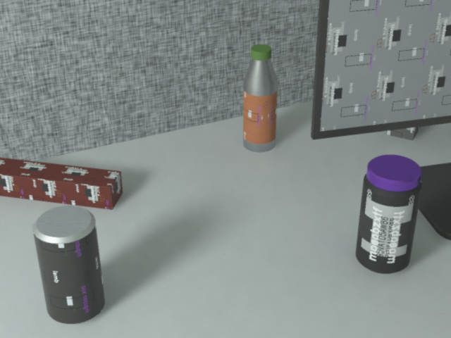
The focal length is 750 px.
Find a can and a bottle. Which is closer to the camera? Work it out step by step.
Can: pixel (70, 264), depth ≈ 78.7 cm
Bottle: pixel (260, 101), depth ≈ 110.8 cm
Depths: 78.7 < 110.8
Answer: can
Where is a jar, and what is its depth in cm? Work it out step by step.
Pixel: (388, 213)
Edge pixels: (378, 273), (397, 154)
Span in the image = √((397 - 378)² + (273 - 154)²) = 121 px
True span ≈ 14.5 cm
Depth = focal length · true span / span in the image = 750 · 14.5 / 121 = 89.9 cm
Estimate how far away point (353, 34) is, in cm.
86.0
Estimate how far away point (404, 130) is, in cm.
118.0
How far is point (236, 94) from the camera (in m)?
1.541
